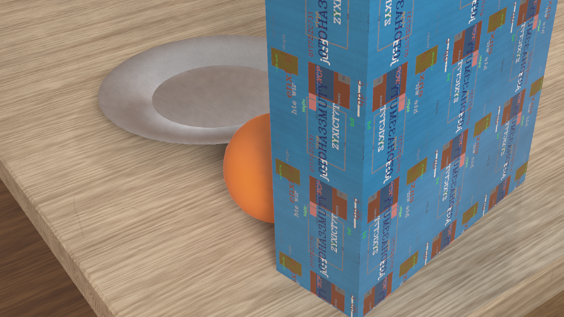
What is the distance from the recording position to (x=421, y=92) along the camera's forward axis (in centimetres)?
33.7

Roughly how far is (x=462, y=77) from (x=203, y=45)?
327mm

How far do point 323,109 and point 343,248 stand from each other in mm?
74

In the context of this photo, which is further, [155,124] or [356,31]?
[155,124]

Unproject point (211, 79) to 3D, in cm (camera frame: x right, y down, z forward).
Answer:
(-5.8, -6.5, 60.4)

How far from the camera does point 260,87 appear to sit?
590 millimetres

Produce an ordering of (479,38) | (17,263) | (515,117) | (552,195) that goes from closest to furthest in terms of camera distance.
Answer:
(479,38) < (515,117) < (552,195) < (17,263)

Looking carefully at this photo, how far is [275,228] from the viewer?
0.394m

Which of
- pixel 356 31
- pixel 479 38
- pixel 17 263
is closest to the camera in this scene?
pixel 356 31

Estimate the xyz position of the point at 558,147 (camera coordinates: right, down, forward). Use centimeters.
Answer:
(19.2, -0.8, 51.0)

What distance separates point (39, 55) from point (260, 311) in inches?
15.29

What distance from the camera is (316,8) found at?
11.96 inches

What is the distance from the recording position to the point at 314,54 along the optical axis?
0.316 meters

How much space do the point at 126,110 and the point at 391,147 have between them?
271mm

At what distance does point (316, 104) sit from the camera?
32.8 cm

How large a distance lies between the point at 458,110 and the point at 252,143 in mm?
116

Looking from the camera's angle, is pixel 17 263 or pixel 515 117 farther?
pixel 17 263

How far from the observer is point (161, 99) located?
1.895 feet

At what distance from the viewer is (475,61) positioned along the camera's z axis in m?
0.364

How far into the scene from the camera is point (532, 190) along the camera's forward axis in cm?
46.9

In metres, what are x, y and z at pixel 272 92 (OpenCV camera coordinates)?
(-0.004, -0.031, 0.347)
